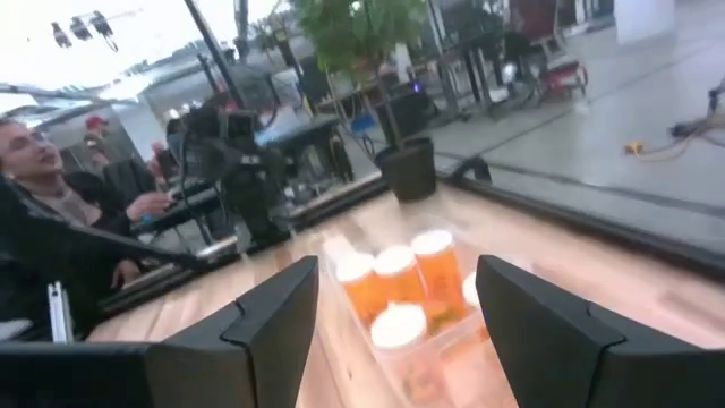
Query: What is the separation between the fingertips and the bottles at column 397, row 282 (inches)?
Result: Looks like 10.8 in.
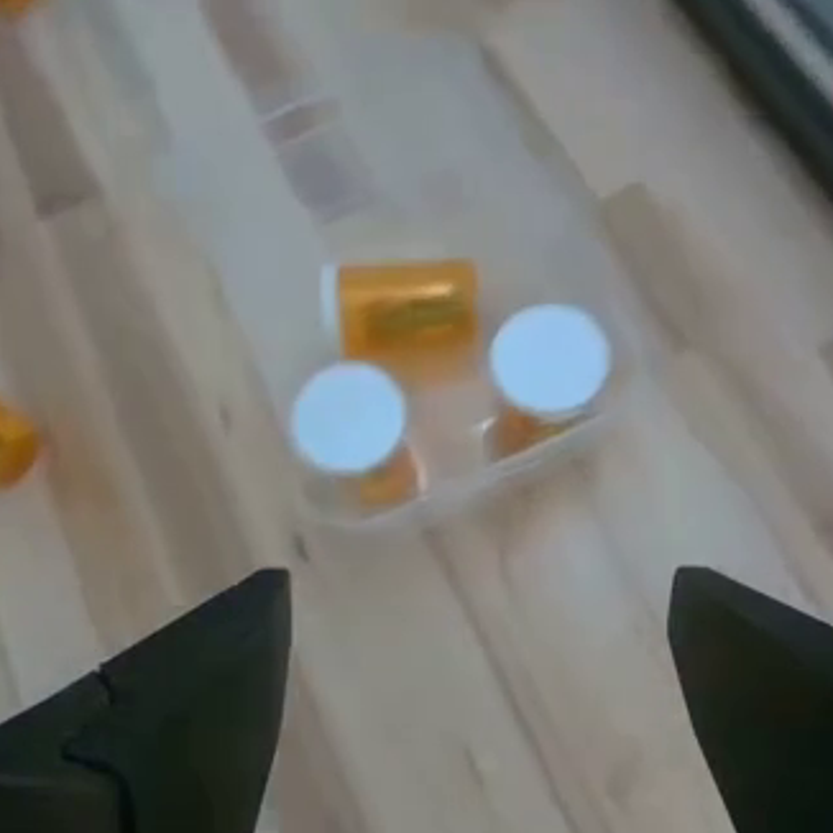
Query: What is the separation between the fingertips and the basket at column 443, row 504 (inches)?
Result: Looks like 10.6 in.
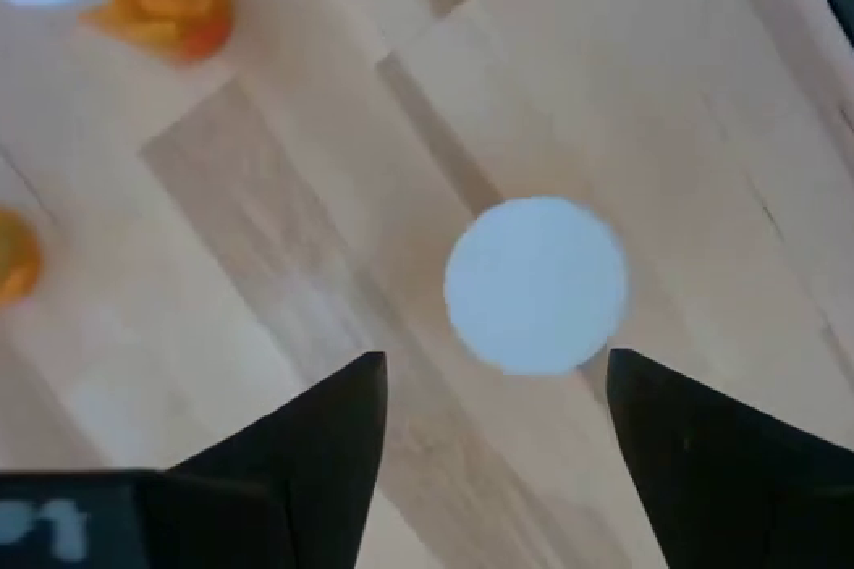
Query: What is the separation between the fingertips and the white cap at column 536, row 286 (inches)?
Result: Looks like 1.2 in.
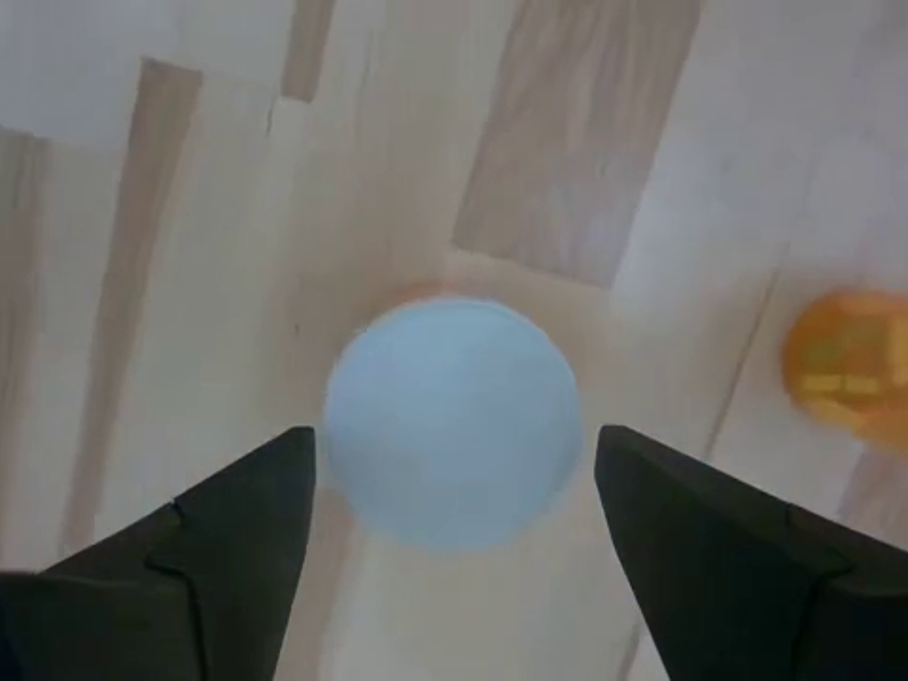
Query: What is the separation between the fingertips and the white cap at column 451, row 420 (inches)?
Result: Looks like 0.3 in.
